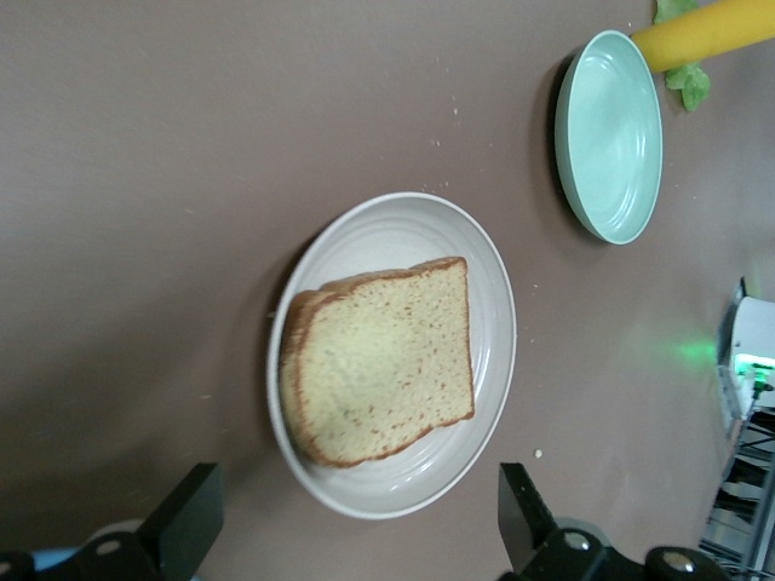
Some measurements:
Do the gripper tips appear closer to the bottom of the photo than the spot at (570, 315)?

Yes.

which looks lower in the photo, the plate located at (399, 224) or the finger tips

The finger tips.

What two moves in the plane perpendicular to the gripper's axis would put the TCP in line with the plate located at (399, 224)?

Right 0.015 meters; up 0.095 meters.

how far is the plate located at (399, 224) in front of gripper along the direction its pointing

0.138 meters.

